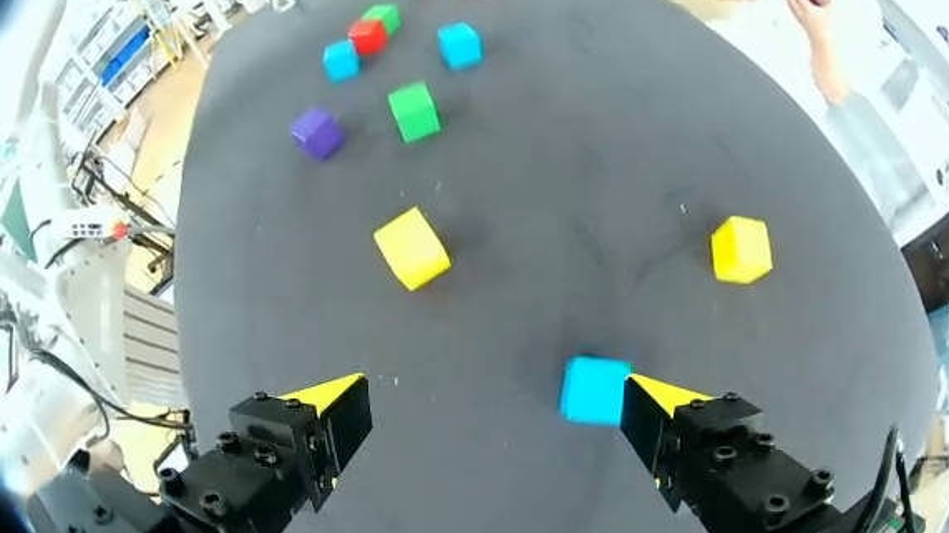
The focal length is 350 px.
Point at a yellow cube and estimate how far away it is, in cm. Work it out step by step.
Pixel: (415, 253)
Opposite edges: (388, 265), (436, 234)
Apparent span = √((436 - 388)² + (265 - 234)²) = 57 px
Actual span ≈ 3.1 cm
Depth = focal length · actual span / apparent span = 350 · 3.1 / 57 = 19.0 cm
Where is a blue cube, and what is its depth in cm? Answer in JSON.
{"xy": [591, 394], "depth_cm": 15.3}
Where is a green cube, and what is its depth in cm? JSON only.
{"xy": [415, 112], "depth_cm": 23.3}
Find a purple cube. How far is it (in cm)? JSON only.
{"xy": [316, 128], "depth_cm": 23.2}
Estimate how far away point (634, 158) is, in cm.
24.3
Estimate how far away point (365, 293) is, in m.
0.210
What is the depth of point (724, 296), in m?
0.199
